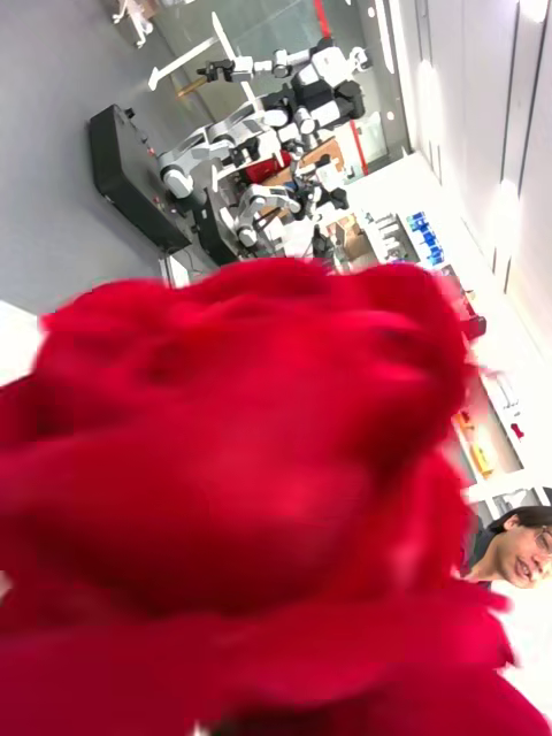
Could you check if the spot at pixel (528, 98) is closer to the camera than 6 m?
Yes.
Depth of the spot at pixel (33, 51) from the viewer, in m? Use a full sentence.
The depth of the spot at pixel (33, 51) is 2.279 m.
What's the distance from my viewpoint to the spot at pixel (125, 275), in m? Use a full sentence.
The distance from the camera to the spot at pixel (125, 275) is 2.295 m.
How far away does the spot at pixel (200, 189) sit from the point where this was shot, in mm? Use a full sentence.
The spot at pixel (200, 189) is at a depth of 3201 mm.
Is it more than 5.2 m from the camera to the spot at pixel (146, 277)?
No.
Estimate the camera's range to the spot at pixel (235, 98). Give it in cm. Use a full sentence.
The range from the camera to the spot at pixel (235, 98) is 510.3 cm.
